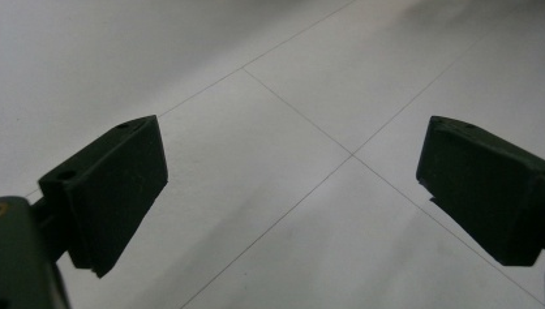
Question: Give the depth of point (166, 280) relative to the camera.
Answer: 115 mm.

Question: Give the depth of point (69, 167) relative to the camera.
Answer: 61 mm.

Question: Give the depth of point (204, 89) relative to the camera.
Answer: 175 mm.

